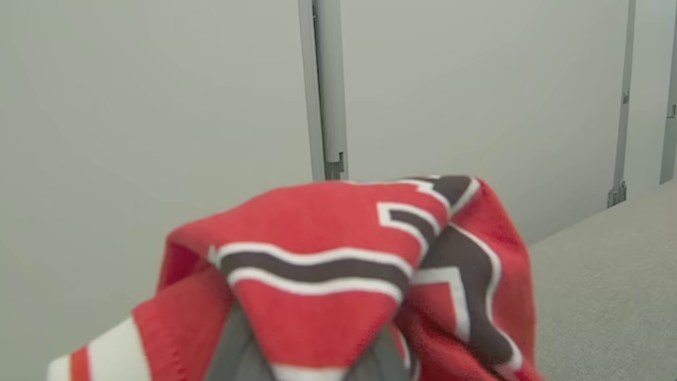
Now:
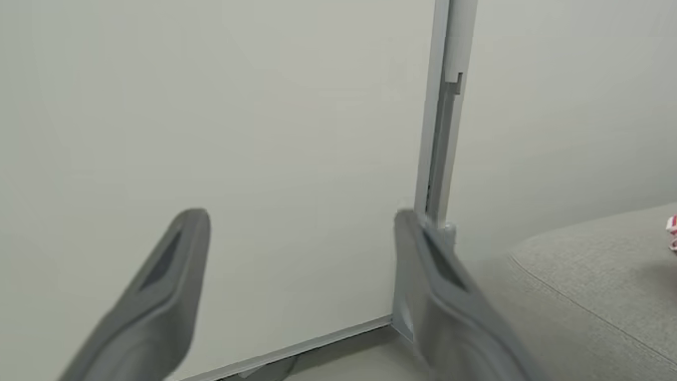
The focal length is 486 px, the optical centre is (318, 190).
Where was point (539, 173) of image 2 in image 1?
hidden
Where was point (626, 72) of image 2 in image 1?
[489, 121]
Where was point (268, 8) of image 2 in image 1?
[143, 121]
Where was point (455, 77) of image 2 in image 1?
[336, 156]
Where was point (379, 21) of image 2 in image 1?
[256, 115]
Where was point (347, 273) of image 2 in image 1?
hidden
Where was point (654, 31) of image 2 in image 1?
[506, 82]
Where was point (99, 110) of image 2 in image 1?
out of view
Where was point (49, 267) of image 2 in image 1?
out of view
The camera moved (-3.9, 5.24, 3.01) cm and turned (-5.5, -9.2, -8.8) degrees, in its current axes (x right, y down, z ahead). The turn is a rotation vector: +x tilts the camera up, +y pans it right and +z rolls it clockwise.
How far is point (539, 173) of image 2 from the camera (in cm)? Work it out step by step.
In image 1: hidden, so can't triangulate
Depth ≈ 91.5 cm
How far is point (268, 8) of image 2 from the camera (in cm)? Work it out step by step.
In image 1: (143, 121)
Lens distortion: small
Without the rotation = (143, 121) rotated by (5.5, 9.2, 8.8) degrees = (240, 57)
Shift in y = 57 - 8 = 49 px
Pixels from centre = 57 - 190 = -133 px
Depth = (focal length * move down - pixels from centre * move ahead) / shift = (486 * 5.24 - (-133) * 3.01) / 49 = (2546.64 - (-400.33)) / 49 = 2946.97 / 49 = 60.1 cm
